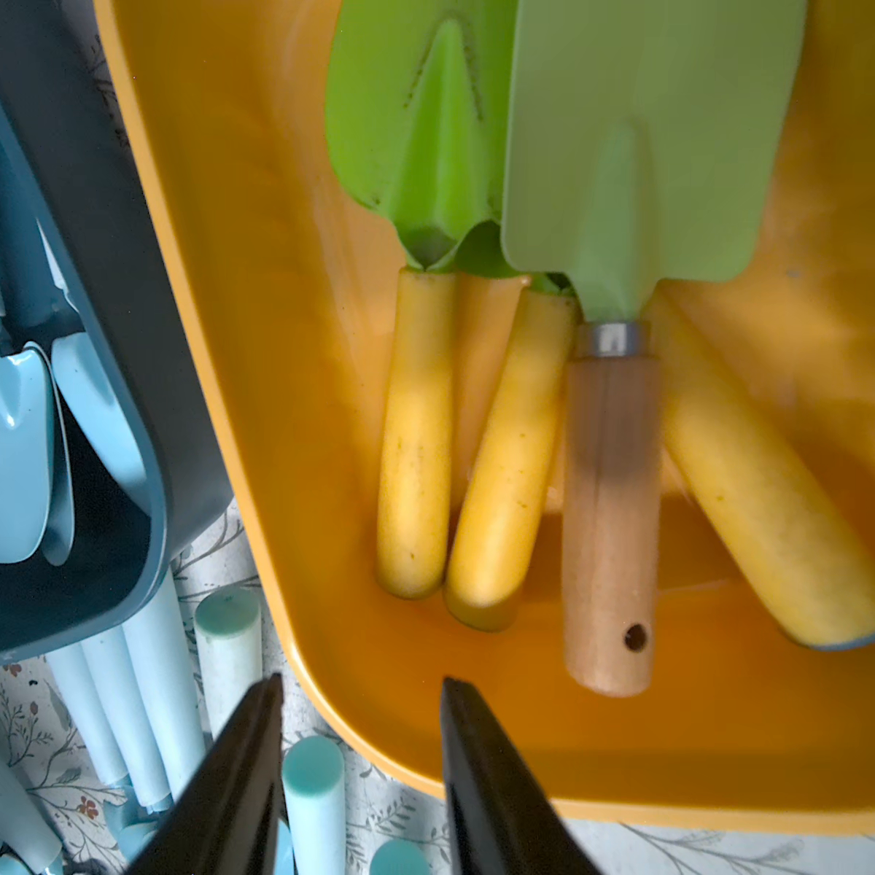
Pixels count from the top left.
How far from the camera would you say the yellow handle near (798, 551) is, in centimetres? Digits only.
11.5
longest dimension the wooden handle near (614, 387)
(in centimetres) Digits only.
7.7
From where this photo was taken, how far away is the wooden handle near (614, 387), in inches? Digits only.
4.7
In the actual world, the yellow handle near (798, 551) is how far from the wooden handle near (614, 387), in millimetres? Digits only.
55
